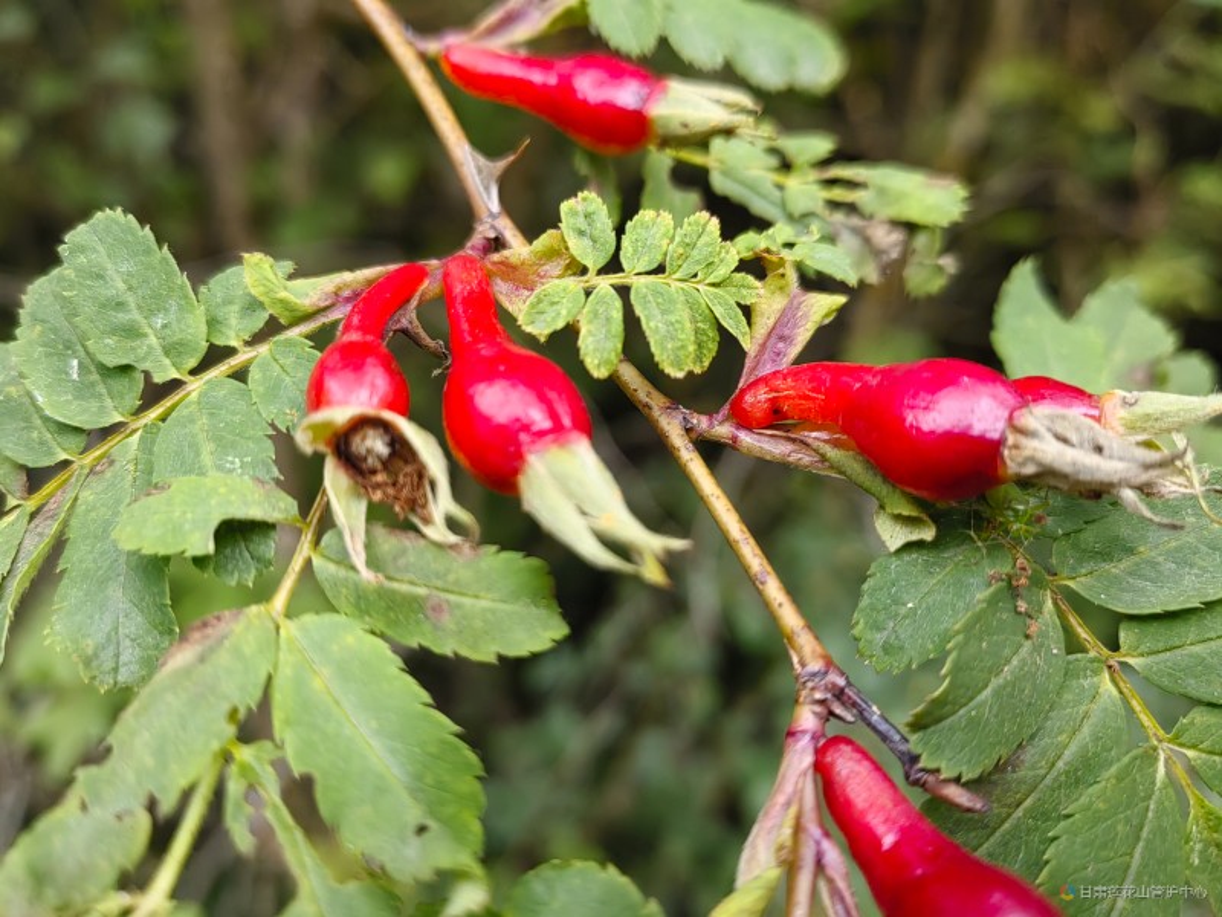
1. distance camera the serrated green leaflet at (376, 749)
about 12.5 cm
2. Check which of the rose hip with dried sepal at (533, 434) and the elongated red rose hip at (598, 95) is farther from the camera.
the elongated red rose hip
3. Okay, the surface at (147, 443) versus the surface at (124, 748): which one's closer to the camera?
the surface at (124, 748)
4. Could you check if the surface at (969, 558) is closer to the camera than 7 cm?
nope
